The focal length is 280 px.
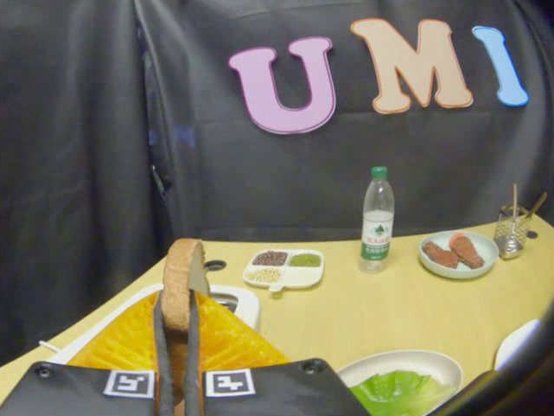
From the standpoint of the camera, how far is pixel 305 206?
0.889 meters

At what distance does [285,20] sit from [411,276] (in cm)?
85.1

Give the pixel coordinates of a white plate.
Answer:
(438,361)

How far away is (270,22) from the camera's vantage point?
2.331 ft

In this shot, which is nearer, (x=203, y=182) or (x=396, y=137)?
(x=396, y=137)

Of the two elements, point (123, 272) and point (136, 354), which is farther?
point (123, 272)

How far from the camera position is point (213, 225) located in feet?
3.112

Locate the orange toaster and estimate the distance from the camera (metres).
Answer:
(140,342), 0.085 metres

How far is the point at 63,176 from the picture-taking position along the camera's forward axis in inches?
20.94

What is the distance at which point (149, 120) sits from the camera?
0.809m

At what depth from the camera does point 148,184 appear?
0.792 meters

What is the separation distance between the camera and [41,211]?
0.482 meters

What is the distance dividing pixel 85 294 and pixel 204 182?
1.800 ft

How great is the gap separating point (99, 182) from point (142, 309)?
689mm

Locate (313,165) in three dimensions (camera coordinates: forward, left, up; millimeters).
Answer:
(845, -113, 141)

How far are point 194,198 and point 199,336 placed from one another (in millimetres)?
847

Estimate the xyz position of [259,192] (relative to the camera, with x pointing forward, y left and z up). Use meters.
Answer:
(0.895, 0.054, 0.056)

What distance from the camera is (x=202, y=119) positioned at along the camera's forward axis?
0.844 m

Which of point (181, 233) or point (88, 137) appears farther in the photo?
point (181, 233)
